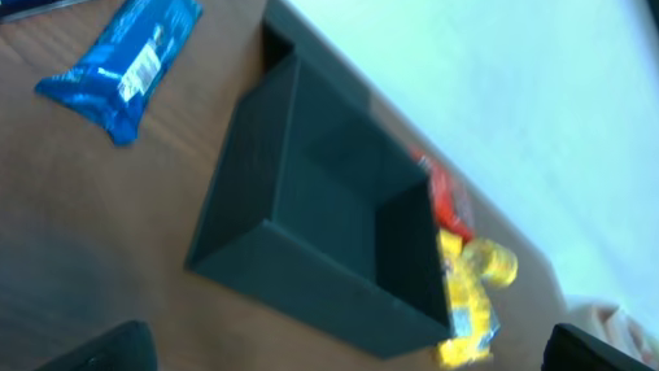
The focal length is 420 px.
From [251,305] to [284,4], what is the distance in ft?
1.363

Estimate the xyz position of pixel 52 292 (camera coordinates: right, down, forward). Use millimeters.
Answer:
(-136, 53, 210)

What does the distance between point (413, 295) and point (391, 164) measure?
134mm

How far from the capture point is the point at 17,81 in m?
0.247

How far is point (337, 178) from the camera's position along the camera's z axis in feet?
1.468

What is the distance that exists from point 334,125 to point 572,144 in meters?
0.611

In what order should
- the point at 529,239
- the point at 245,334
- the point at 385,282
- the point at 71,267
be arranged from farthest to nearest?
the point at 529,239
the point at 385,282
the point at 245,334
the point at 71,267

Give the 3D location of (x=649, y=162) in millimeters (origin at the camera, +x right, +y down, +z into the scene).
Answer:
(649, -46, 823)

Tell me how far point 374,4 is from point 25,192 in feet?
1.703

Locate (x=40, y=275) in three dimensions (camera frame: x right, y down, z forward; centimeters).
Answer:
(-14.2, 4.4, 21.0)

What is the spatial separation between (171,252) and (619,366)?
25.0 centimetres

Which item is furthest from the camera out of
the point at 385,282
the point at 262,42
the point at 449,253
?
the point at 449,253

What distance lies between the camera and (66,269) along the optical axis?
0.720 feet

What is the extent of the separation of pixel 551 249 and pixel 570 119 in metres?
0.413

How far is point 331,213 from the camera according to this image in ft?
1.360

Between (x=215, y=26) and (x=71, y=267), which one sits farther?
(x=215, y=26)

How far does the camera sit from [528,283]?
820mm

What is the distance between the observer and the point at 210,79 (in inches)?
14.80

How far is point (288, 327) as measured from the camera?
1.018 ft

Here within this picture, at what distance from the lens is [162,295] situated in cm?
25.1

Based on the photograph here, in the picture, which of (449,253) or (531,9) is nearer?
(449,253)

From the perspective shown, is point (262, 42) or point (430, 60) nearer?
point (262, 42)

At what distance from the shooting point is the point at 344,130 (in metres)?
0.400
